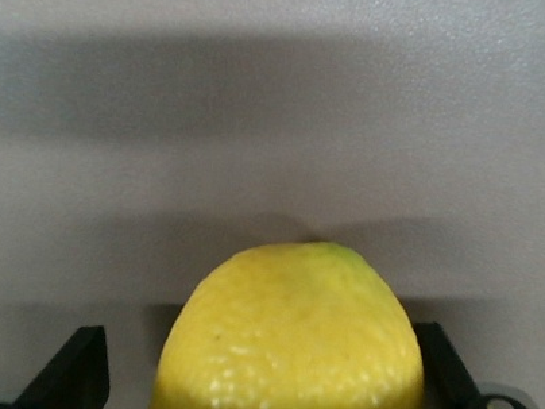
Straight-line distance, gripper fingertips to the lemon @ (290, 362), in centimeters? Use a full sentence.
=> Measured at the fingertips, my distance to the lemon @ (290, 362) is 5.5 cm.
